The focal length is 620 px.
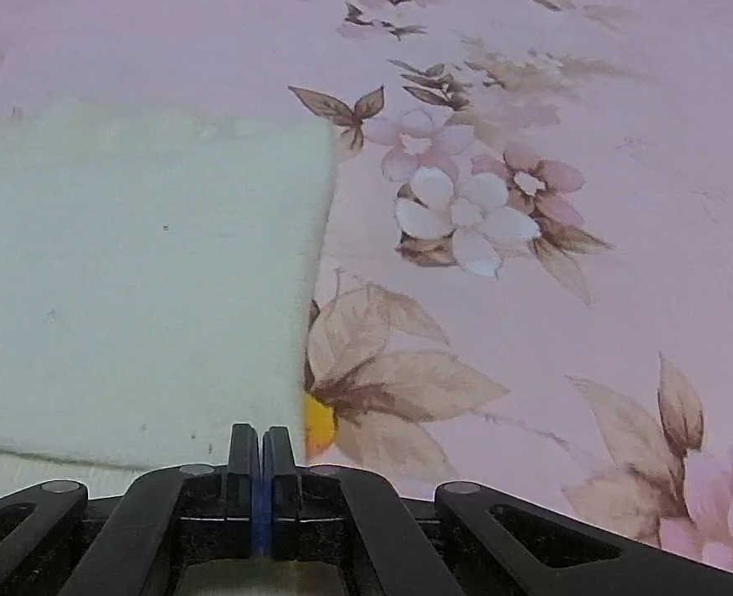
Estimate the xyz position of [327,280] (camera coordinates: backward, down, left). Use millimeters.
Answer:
(-209, -6, 13)

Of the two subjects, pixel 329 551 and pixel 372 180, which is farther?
pixel 372 180

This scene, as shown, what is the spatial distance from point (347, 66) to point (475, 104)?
72mm

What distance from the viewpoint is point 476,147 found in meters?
0.27

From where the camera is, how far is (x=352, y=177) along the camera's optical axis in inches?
9.82

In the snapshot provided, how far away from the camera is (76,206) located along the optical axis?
0.719 ft

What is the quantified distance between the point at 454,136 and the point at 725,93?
0.23 m

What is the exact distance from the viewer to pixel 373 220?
0.23m

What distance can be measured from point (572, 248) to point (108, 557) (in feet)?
0.68

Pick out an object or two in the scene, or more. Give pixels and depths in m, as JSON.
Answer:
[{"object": "garment", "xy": [28, 282], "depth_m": 0.191}]

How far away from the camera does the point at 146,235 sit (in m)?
0.21

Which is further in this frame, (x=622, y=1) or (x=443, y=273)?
(x=622, y=1)

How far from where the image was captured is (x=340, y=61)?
12.59 inches

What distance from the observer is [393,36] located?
1.134 feet

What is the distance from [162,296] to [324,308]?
0.05m

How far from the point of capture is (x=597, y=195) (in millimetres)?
260

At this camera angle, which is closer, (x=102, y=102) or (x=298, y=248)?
(x=298, y=248)

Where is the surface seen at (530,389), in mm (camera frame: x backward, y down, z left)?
(-187, 28, -51)
